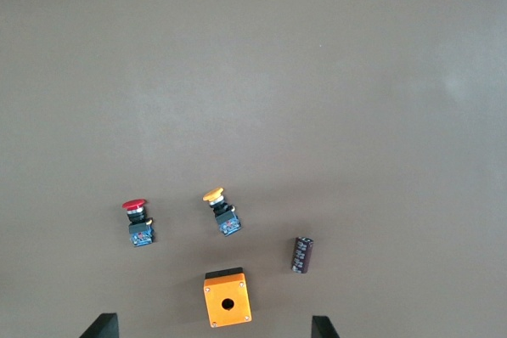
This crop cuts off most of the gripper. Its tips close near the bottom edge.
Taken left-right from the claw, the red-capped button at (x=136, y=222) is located 166 mm left.
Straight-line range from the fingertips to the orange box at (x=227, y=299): 426 mm.
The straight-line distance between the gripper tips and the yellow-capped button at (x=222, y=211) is 420 mm.
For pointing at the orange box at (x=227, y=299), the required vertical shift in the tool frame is down.
